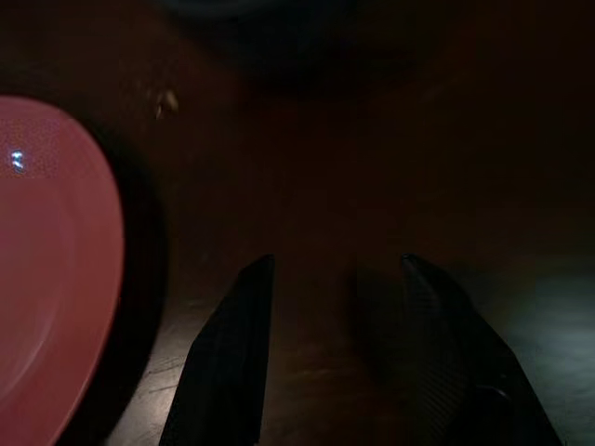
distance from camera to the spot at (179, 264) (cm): 15.8
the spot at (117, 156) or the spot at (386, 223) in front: spot at (386, 223)
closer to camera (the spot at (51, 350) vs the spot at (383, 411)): spot at (383, 411)
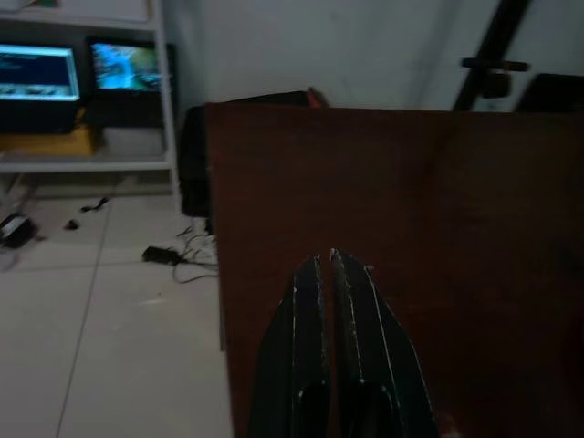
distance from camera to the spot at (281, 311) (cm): 8.7
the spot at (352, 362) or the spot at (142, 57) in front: spot at (352, 362)
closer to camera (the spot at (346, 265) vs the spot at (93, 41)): spot at (346, 265)
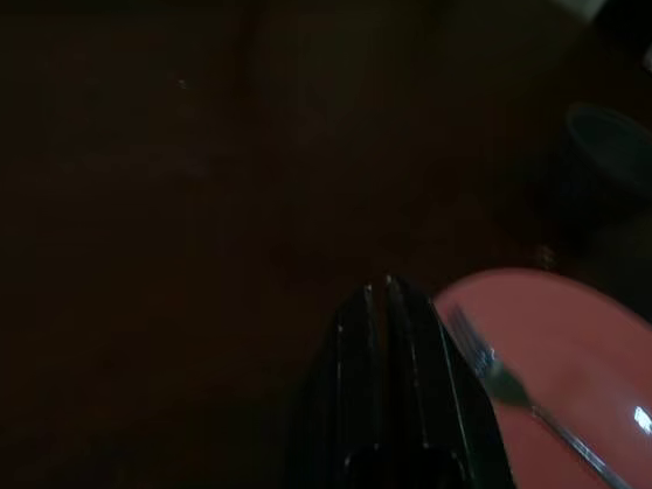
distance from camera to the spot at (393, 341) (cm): 8.4
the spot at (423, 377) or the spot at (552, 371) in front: spot at (423, 377)
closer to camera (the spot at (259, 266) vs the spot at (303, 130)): spot at (259, 266)
